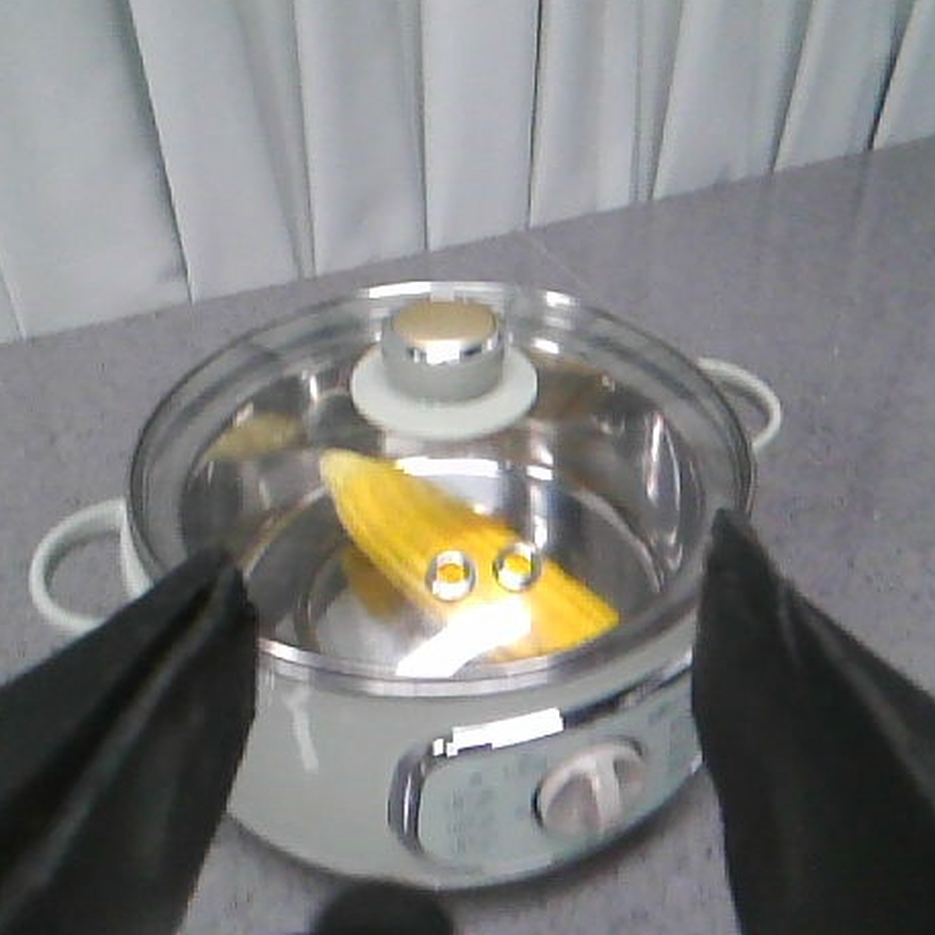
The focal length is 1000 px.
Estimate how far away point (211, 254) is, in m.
0.723
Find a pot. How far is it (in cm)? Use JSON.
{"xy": [472, 719], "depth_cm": 30.2}
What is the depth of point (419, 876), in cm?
34.6
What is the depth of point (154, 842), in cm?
8.4
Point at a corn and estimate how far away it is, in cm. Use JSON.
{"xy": [454, 558], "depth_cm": 40.1}
